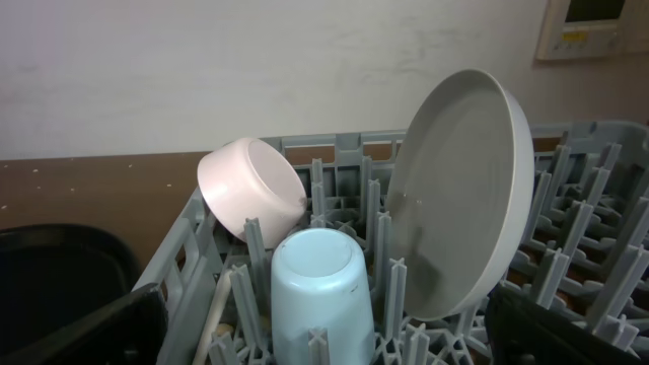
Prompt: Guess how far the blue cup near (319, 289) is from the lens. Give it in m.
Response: Around 0.186 metres

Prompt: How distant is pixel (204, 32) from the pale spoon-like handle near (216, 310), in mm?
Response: Around 454 millimetres

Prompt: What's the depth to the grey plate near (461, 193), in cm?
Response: Around 24.7 centimetres

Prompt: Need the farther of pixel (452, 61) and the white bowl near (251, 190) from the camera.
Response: Pixel (452, 61)

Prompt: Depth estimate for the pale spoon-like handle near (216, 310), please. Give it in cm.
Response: Around 28.7 centimetres

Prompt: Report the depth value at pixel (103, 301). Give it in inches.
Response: Around 12.5 inches

